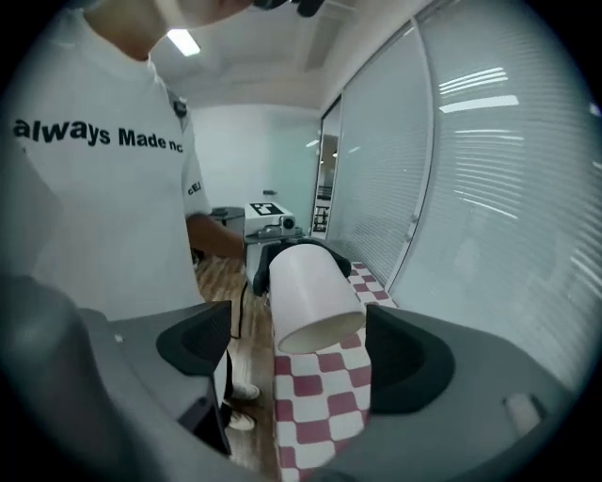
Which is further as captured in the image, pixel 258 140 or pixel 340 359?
pixel 258 140

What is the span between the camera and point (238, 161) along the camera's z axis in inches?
89.89

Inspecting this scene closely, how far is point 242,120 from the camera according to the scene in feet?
6.67

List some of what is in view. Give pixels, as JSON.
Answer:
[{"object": "white T-shirt", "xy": [85, 187]}]

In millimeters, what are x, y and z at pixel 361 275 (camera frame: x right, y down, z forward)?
(399, 237, 839)

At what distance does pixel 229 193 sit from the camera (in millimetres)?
2457

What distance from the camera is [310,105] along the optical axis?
2.05 m

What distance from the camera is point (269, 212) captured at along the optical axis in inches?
9.76

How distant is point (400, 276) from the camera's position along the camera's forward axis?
0.65 m

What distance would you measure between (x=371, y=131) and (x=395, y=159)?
0.41m

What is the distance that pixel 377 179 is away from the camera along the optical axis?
2.841 ft

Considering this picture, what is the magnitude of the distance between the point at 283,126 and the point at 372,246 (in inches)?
99.84

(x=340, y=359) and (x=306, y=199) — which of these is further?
(x=306, y=199)

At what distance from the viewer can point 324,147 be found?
7.909 feet

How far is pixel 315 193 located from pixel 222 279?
7.214ft

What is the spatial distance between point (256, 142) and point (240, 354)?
2989 mm

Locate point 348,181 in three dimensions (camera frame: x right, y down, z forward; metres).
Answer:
(0.491, -0.553, 1.299)

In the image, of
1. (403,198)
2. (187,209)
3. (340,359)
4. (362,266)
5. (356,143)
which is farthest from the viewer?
(356,143)
